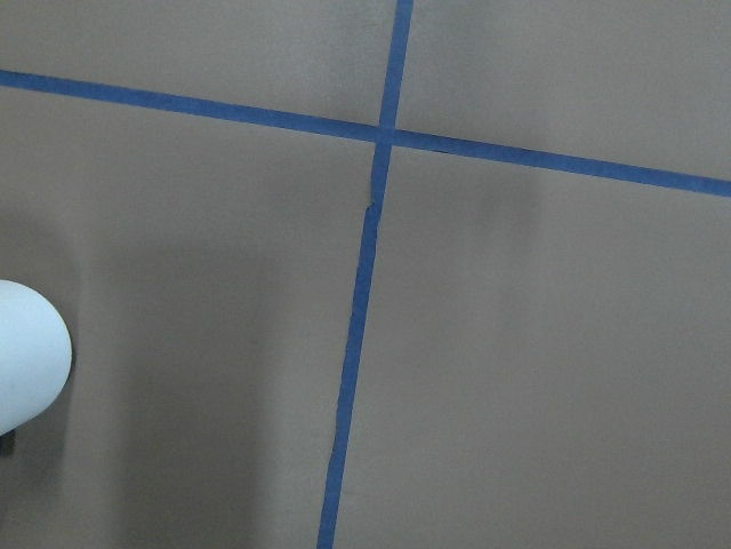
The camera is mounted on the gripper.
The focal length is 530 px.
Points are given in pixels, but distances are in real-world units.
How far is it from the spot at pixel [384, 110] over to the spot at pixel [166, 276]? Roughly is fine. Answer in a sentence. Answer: It's about 17 cm.
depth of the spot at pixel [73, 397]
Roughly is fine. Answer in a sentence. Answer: The depth is 33 cm.
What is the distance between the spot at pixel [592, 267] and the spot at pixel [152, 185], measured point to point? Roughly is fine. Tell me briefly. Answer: ~28 cm
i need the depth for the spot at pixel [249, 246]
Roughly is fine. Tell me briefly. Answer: About 33 cm from the camera.
